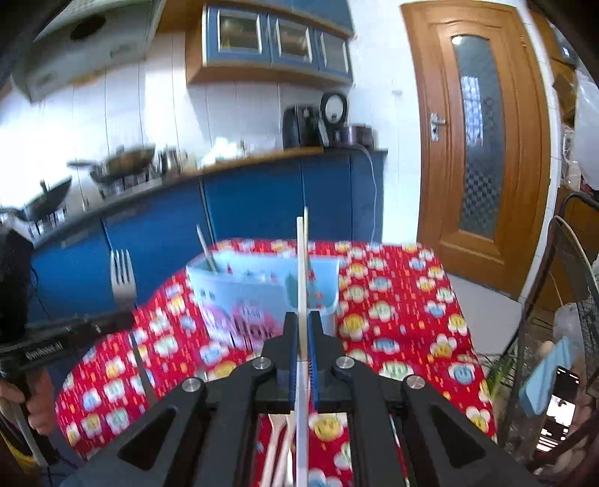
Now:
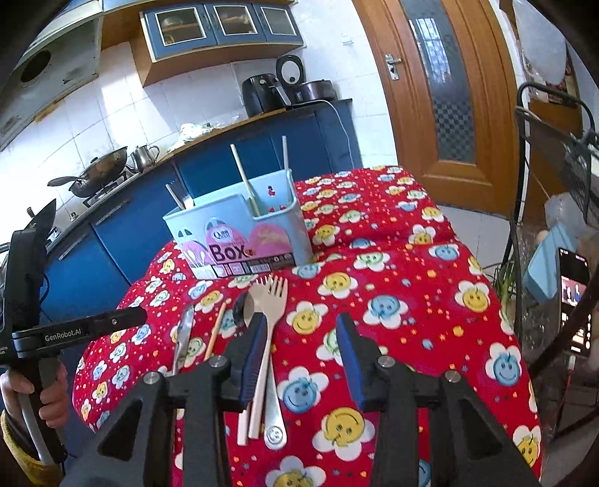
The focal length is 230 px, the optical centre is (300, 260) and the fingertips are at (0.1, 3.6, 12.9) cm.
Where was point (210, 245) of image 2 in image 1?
[236, 317]
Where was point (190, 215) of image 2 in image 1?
[220, 281]
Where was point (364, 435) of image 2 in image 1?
out of view
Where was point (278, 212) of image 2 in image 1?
[321, 312]
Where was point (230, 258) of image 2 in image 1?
[255, 336]
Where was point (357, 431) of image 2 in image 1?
out of view
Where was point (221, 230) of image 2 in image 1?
[251, 309]
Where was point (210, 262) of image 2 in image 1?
[230, 331]
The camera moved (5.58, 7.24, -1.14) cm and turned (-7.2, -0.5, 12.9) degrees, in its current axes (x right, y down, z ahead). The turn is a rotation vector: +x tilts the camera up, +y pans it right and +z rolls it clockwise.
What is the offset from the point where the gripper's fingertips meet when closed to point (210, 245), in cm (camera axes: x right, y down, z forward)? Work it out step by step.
Match in image 1: (236, 317)
Lens distortion: too large to triangulate
Depth ≈ 28.7 cm
Right of the camera ≈ -11.8 cm
Down from the camera ≈ -2.0 cm
Offset = (right, down, depth) - fingertips = (-11.8, -2.0, 28.7) - (0.1, 3.6, 12.9) = (-11.9, -5.6, 15.8) cm
Is that point where the fingertips would close? no
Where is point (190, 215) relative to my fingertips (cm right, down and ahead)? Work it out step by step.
Match in image 1: (220, 281)
Lens distortion: too large to triangulate
Depth ≈ 26.8 cm
Right of the camera ≈ -14.1 cm
Down from the camera ≈ -5.8 cm
Offset = (right, down, depth) - fingertips = (-14.1, -5.8, 26.8) - (0.1, 3.6, 12.9) = (-14.2, -9.4, 13.9) cm
Is that point where the fingertips would close? no
